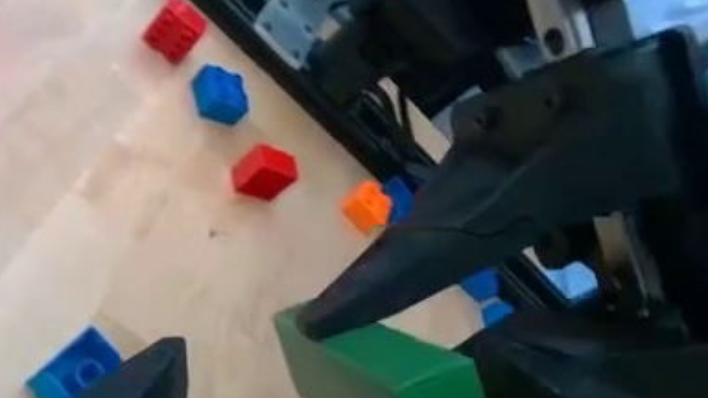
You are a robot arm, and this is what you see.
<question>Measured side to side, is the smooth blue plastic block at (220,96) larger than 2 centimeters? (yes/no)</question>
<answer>yes</answer>
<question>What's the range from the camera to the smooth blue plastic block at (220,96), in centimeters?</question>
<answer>approximately 40.7 centimeters</answer>
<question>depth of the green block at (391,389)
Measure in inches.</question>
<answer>approximately 3.7 inches</answer>
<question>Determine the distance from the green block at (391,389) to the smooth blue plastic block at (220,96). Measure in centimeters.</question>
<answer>approximately 34.7 centimeters</answer>
